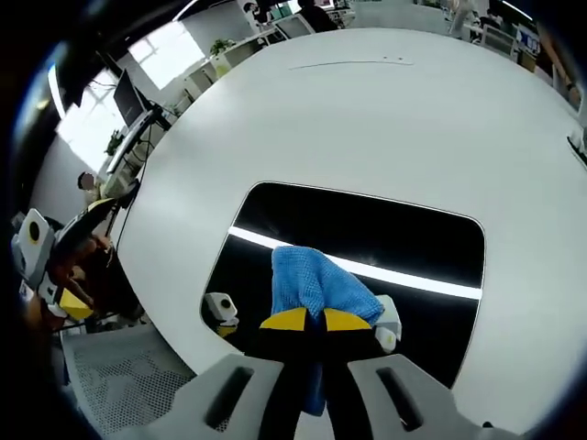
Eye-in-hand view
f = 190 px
Input: What distance is point (364, 262) from the camera at? Answer in m.
Output: ~0.132m
Input: What is the depth value of point (354, 181)? Answer in m.
Output: ~0.169m
Input: Along the viewing direction, how far away is point (351, 195)? Answer in m.
Output: ~0.160m
Input: Quick check: how far is point (170, 172) from point (351, 195)? Answer in m.
Output: ~0.370m
